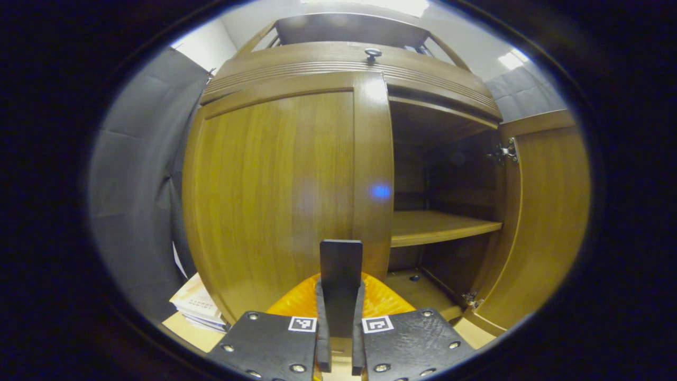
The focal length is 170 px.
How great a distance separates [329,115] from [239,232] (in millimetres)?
190

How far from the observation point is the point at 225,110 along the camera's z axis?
17.5 cm

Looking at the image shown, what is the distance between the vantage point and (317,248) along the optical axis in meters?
0.175

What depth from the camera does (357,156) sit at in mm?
167

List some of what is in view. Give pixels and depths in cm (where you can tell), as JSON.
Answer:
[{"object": "wooden shelf", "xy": [439, 225]}, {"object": "shoe cabinet", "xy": [348, 66], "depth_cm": 17.7}]

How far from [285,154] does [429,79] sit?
264 millimetres

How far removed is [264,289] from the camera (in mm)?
177

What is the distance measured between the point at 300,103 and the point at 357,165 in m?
0.111

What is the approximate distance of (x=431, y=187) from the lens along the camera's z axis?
1.585 ft

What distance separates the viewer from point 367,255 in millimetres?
158

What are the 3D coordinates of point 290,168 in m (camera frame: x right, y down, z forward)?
(-0.051, -0.032, 0.177)

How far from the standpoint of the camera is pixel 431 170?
0.481 meters

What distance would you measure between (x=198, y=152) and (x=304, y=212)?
187 mm

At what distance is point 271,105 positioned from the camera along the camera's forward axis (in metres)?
0.175

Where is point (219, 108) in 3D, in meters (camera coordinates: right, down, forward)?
(-0.174, -0.144, 0.173)
